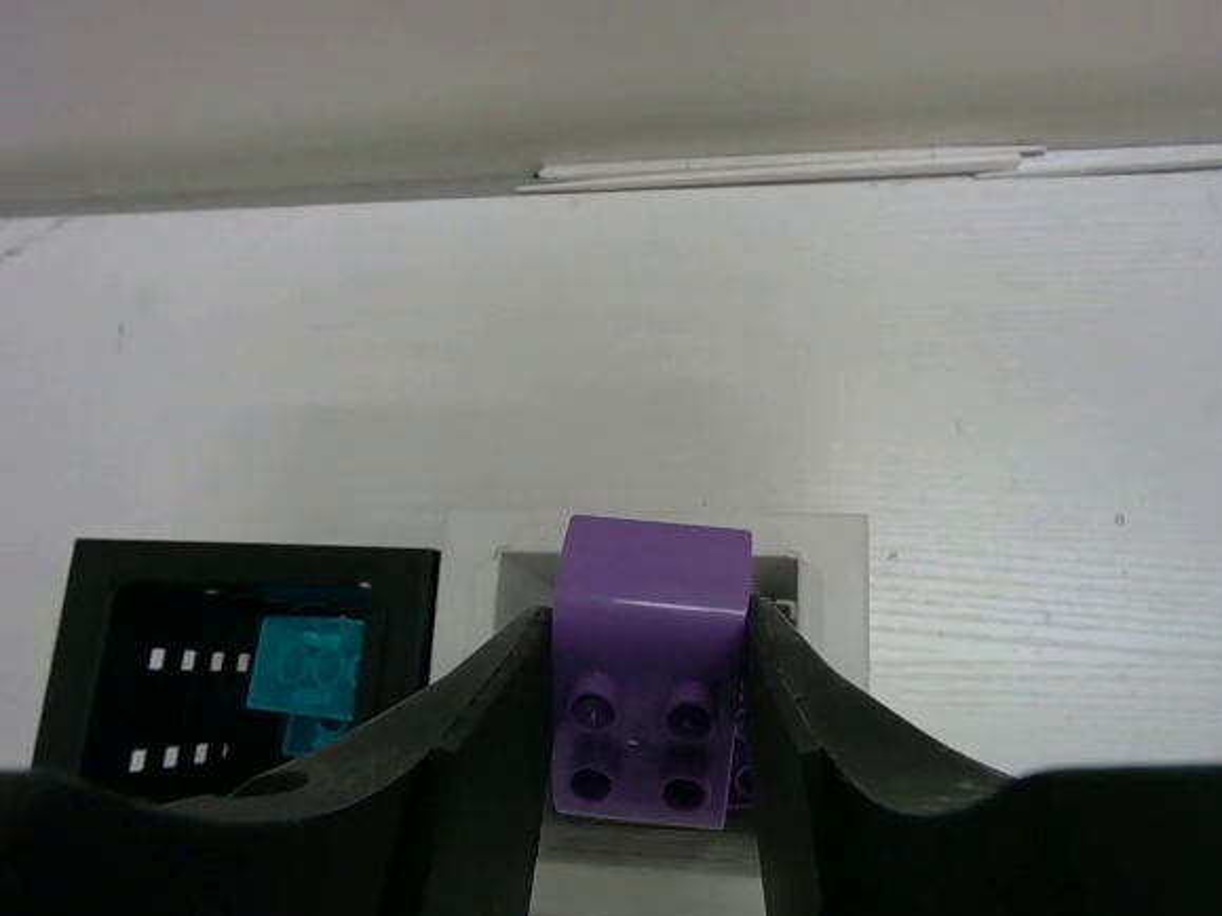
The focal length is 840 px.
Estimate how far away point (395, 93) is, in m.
0.349
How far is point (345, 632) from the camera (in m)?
0.261
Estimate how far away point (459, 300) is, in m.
0.377
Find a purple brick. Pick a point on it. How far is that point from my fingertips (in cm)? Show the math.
Where the fingertips would meet: pixel (650, 620), depth ≈ 14.9 cm
Purple brick: pixel (655, 596), depth ≈ 13.3 cm
Forward = object depth − fingertip depth = 13.3 − 14.9 = -1.6 cm
Right of the fingertips ≈ 0.1 cm
Down from the fingertips ≈ -0.6 cm
Straight-line distance = √(forward² + right² + down²) = √((-1.6)² + 0.1² + (-0.6)²) = 1.7 cm
